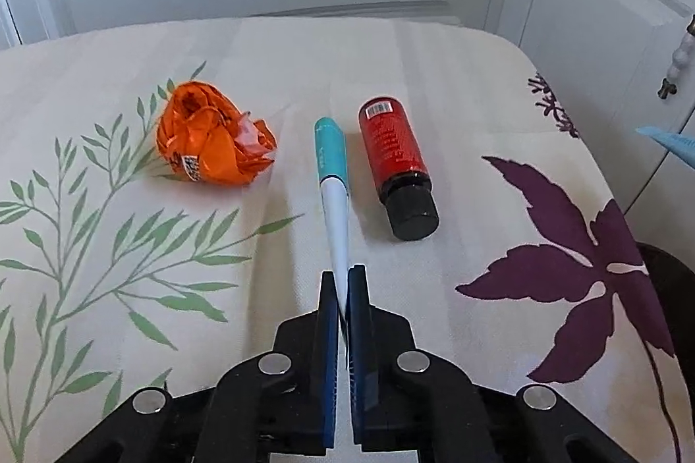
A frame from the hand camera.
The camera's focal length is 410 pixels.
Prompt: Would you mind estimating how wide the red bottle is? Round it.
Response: 2 centimeters

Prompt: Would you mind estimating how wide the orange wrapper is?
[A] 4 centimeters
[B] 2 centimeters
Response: [A]

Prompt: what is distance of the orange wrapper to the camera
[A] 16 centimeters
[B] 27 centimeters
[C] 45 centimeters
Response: [A]

